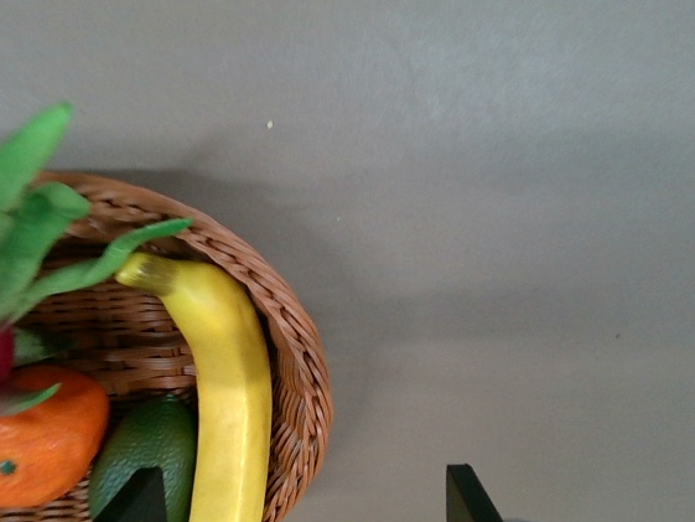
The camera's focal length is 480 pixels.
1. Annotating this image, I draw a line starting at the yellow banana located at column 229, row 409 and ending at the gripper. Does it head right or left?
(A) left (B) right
B
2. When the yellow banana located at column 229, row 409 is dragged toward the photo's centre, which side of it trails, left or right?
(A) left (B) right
A
